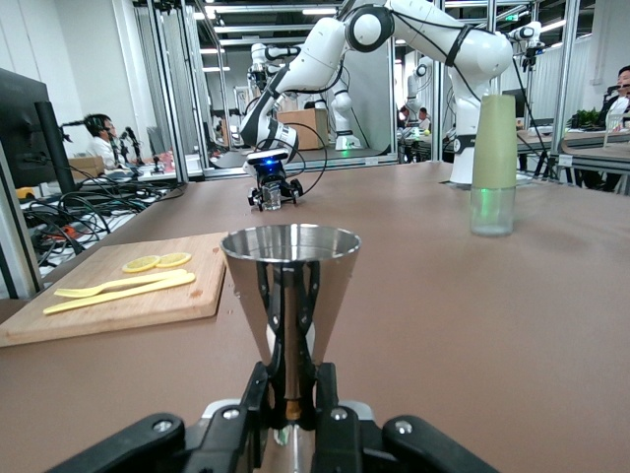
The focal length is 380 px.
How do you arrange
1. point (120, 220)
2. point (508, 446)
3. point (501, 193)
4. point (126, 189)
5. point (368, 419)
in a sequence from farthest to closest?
point (126, 189) > point (120, 220) > point (501, 193) > point (508, 446) > point (368, 419)

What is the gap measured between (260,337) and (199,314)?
348 millimetres

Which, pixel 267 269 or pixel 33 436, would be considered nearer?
pixel 267 269

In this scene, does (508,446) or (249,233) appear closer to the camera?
(249,233)

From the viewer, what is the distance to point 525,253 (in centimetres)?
57.2

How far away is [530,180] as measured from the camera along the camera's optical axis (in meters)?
1.099

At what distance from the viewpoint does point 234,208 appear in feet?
3.577

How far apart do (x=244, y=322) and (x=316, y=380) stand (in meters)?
0.302

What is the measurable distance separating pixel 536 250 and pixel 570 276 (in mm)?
103

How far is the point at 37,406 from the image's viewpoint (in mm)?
317

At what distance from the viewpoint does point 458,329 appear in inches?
15.14

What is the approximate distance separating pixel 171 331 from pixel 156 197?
1153 mm

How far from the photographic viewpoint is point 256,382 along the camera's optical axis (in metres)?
0.141

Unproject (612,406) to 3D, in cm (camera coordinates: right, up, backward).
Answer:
(21.0, -11.8, -27.1)

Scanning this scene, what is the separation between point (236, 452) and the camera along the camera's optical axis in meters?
0.095

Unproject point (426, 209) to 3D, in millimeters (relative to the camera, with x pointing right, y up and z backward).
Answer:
(254, 74, -897)

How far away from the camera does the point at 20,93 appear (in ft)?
3.549
